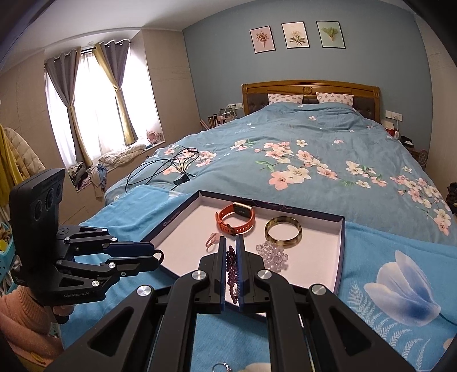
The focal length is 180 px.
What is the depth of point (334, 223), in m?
0.249
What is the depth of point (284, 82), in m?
1.735
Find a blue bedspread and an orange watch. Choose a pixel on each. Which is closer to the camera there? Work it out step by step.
Blue bedspread: pixel (324, 158), depth ≈ 69.7 cm
Orange watch: pixel (245, 211), depth ≈ 31.6 cm
Depths: 31.6 < 69.7
Answer: orange watch
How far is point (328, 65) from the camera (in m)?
1.350
